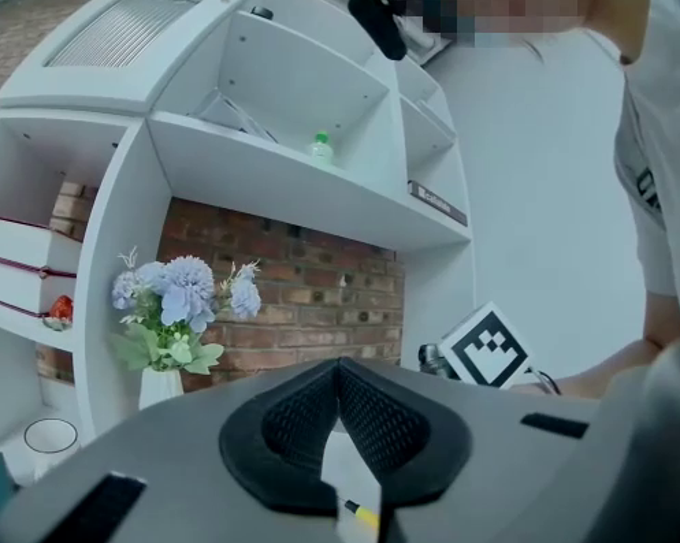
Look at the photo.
**Question:** What is the distance between the camera and the surface at (x=267, y=138), in centimeters?
**Answer:** 25.7 cm

**Question:** The surface at (x=453, y=343) and the surface at (x=486, y=160): which is further from the camera?
**Answer:** the surface at (x=486, y=160)

**Question:** Give me the range from the camera to the surface at (x=220, y=90). [centimeters]
**Answer:** 37.4 cm

